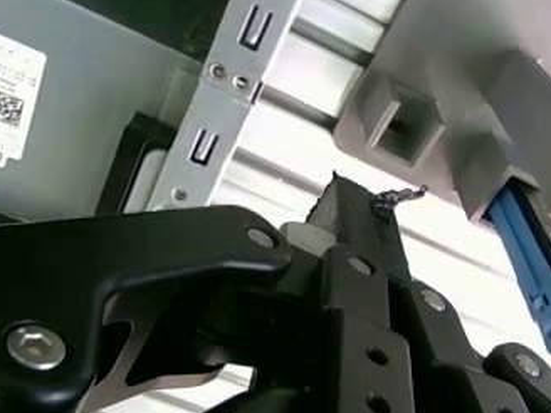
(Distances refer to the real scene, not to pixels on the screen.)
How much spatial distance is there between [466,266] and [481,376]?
0.326m

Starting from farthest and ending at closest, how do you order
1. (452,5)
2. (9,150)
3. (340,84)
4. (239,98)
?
1. (340,84)
2. (452,5)
3. (9,150)
4. (239,98)

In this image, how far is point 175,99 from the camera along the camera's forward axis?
0.671 feet

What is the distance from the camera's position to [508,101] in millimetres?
325

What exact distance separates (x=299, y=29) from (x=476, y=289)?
197 millimetres

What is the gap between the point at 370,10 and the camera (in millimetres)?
344

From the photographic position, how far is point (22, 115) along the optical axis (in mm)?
211

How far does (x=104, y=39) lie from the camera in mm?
199

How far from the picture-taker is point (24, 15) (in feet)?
0.648

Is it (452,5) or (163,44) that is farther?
(452,5)

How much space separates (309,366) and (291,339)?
0.041ft

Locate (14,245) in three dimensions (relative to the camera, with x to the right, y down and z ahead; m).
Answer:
(-0.034, 0.005, 0.088)

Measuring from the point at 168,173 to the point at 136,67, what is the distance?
0.107 feet

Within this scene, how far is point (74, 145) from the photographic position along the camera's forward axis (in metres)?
0.214

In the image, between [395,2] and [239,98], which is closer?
[239,98]

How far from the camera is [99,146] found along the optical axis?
0.702 ft

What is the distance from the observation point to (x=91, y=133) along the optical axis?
0.696ft

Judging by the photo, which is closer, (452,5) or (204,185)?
(204,185)

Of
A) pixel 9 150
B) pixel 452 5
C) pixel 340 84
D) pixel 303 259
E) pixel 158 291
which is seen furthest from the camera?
pixel 340 84

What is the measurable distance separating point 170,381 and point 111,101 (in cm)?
12.2

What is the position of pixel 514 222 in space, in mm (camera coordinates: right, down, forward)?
(116, 8, 318)

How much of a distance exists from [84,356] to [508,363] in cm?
7.2

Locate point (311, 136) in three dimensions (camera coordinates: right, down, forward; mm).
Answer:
(21, -39, 377)
